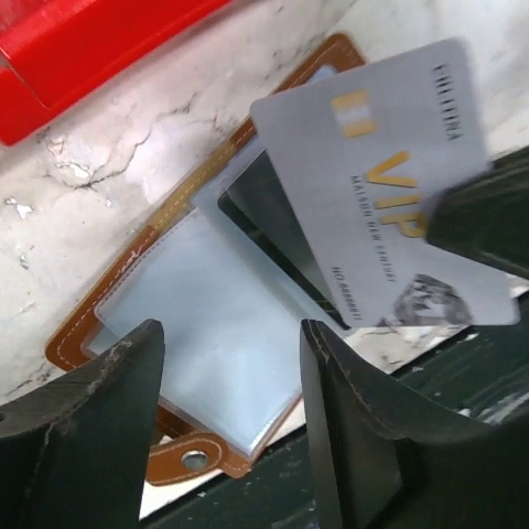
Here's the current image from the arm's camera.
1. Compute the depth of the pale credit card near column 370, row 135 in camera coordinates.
Roughly 11.8cm.
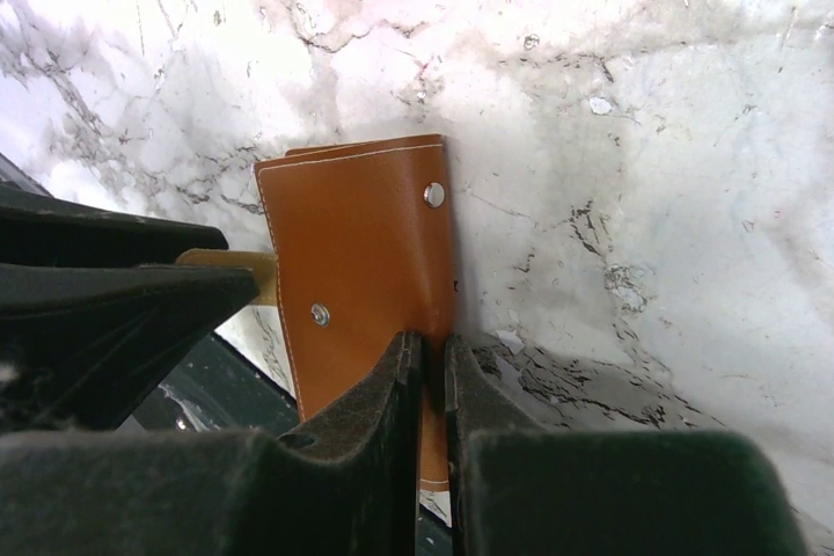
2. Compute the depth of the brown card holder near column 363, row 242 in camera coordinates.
Roughly 15.1cm.
